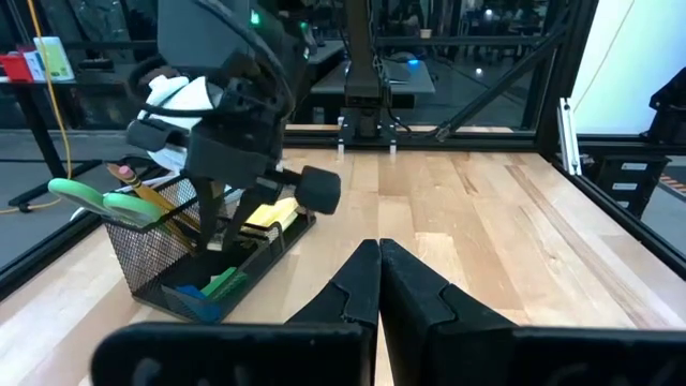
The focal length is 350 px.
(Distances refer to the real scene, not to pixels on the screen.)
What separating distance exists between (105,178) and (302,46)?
2.82m

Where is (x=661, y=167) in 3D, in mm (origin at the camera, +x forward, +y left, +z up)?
(681, -626, 57)

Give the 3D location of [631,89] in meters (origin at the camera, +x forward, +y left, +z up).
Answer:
(0.691, -0.576, 0.215)

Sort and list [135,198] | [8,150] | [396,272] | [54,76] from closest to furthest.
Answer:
[396,272], [135,198], [54,76], [8,150]

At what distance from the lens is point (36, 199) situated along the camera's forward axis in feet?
7.46

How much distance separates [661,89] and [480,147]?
13.83 inches

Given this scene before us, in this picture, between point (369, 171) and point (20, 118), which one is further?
point (20, 118)

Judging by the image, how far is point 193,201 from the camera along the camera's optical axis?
336 millimetres

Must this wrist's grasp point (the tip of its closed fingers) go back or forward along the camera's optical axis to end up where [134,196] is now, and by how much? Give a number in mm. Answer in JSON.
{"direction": "forward", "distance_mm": 148}

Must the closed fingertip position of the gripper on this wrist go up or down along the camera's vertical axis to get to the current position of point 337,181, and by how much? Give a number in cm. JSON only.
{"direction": "up", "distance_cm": 3.2}

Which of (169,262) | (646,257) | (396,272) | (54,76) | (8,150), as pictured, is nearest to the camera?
(396,272)

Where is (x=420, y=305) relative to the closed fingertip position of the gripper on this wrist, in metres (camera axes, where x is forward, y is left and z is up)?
(-0.044, -0.004, -0.001)

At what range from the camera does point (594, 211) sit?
1.633ft

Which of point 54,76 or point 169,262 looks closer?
point 169,262

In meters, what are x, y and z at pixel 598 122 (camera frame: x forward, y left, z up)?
(0.724, -0.533, 0.155)

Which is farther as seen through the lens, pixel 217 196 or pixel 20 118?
pixel 20 118

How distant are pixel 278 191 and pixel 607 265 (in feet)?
1.23

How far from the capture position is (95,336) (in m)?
0.31

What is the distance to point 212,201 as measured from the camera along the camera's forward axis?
1.015 feet

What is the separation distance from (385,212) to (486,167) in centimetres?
25.9

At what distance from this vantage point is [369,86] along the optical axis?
2.119ft

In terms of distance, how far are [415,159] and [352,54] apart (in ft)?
0.75

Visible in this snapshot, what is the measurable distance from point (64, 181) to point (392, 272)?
26.3cm

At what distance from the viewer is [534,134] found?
709 millimetres

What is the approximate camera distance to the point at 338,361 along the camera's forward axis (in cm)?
3.5

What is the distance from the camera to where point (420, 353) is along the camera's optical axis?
0.06 meters

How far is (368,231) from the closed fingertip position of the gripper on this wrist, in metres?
0.35
